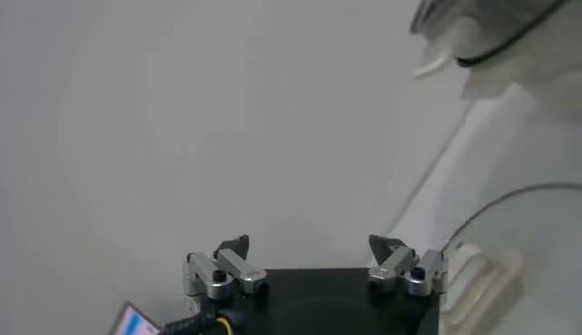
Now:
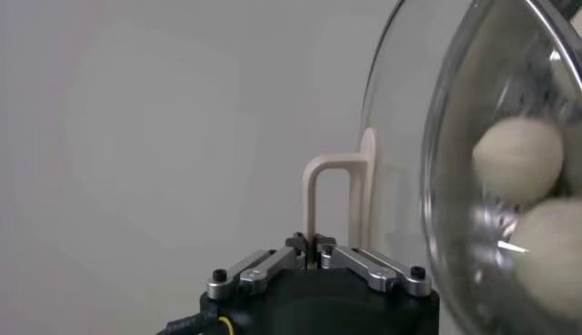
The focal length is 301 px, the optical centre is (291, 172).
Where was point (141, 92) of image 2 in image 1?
out of view
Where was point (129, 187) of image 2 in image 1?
out of view
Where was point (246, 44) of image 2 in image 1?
out of view
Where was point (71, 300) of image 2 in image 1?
[83, 64]
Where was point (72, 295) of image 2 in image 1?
[86, 60]
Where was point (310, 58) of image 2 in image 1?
out of view
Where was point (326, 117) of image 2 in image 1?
out of view
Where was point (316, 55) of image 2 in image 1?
out of view
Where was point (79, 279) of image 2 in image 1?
[97, 47]
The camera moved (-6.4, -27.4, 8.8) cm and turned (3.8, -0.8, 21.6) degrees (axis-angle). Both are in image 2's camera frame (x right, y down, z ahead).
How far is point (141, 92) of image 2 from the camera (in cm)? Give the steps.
In image 1: out of view, so can't triangulate
Depth ≈ 55.9 cm
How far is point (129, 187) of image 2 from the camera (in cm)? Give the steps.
In image 1: out of view, so can't triangulate
Depth ≈ 58.3 cm
